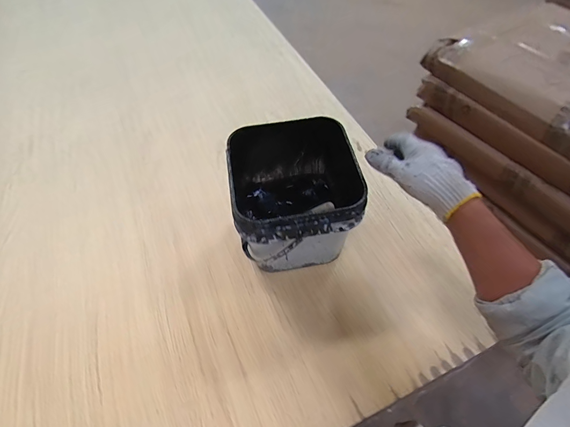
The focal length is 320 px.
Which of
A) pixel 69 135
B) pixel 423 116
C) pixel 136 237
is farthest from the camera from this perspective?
pixel 423 116

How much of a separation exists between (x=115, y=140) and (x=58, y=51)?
1.654ft

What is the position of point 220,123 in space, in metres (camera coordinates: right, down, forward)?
(-0.169, -0.237, 0.846)

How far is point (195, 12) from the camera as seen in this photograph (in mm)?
1148

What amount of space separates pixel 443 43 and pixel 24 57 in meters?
1.317

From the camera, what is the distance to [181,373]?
1.712 feet

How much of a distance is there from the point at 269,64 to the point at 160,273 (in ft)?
2.257

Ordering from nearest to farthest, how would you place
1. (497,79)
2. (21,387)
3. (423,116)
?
(21,387) → (497,79) → (423,116)

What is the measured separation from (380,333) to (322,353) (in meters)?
0.105

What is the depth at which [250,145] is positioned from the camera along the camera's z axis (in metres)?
0.597

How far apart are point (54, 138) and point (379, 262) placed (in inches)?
33.28

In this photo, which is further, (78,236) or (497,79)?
(497,79)

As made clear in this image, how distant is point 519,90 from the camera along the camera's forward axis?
923 mm

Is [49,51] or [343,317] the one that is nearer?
[343,317]

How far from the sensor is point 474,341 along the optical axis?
539mm

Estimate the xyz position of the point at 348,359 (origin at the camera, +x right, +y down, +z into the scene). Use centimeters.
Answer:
(10.5, 24.1, 53.1)

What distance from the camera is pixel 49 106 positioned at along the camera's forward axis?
887 millimetres

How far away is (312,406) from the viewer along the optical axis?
496 mm

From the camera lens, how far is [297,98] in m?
0.879

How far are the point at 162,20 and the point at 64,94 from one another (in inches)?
17.61

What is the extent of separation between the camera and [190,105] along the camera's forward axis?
2.880ft

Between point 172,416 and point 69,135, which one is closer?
point 172,416

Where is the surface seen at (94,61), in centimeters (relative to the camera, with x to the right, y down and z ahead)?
(-58.8, -46.8, 99.3)
